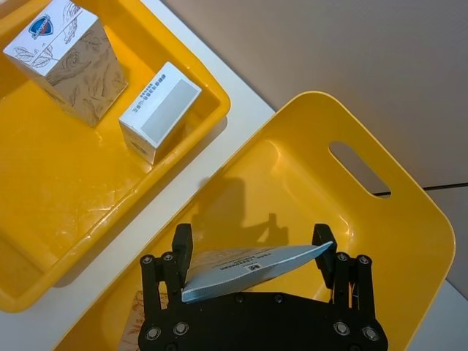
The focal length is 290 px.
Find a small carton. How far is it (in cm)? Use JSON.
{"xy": [63, 51], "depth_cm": 20.2}
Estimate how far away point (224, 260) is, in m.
0.159
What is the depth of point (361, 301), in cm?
12.6
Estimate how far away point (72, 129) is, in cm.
29.2
